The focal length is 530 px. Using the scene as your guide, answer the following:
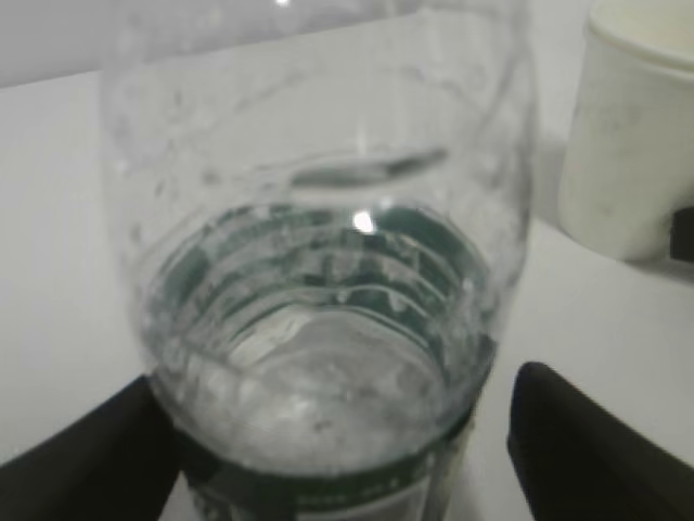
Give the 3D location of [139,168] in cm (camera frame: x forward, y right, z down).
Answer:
(27.1, -10.5, -3.7)

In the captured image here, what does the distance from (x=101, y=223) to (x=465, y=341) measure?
162mm

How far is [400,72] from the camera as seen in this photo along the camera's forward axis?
1.230 ft

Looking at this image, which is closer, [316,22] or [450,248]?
[450,248]

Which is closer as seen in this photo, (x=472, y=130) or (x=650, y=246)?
(x=650, y=246)

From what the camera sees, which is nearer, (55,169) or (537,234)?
(537,234)

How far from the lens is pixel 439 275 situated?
0.206 metres

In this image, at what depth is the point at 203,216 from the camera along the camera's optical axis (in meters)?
0.238

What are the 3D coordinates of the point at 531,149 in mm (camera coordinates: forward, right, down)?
(289, 100, -50)

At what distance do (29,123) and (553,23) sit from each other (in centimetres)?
41.0

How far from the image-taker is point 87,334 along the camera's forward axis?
184mm

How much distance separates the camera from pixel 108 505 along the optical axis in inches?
2.86

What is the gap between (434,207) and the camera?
0.244 meters

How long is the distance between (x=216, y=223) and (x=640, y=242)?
17.1 centimetres

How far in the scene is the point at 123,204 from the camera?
0.246 meters

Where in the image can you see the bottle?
(324, 272)

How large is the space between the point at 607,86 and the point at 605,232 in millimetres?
58

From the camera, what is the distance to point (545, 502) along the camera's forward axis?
91 mm
